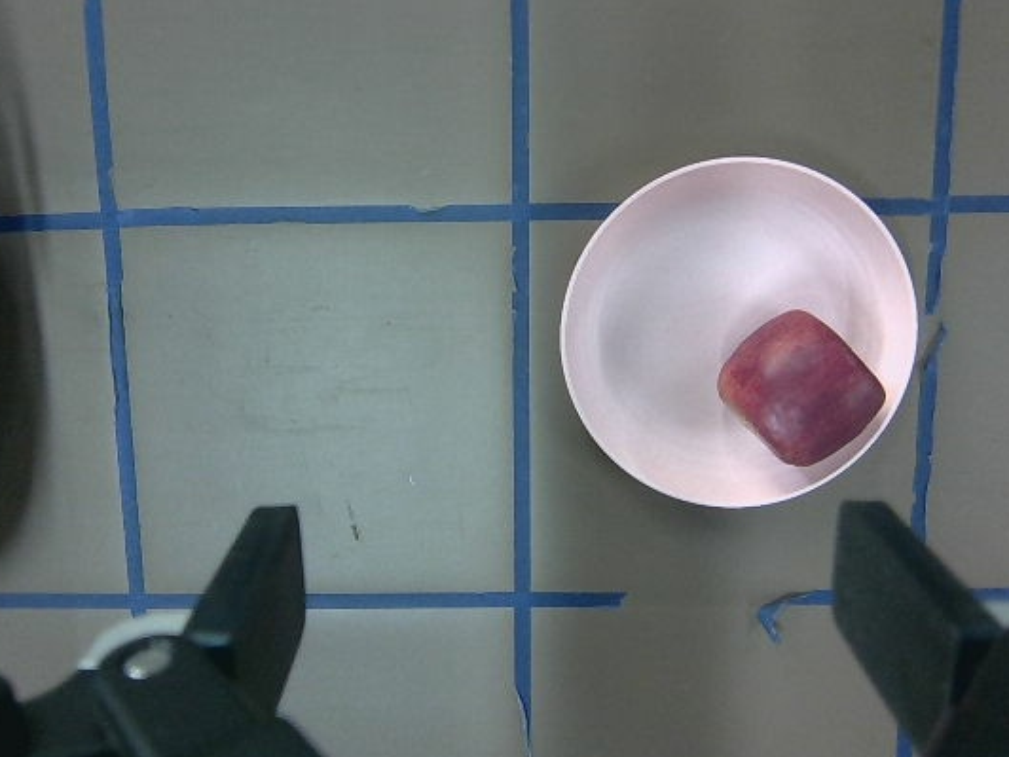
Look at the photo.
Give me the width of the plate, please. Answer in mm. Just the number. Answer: 196
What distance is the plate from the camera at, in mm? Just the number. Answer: 514
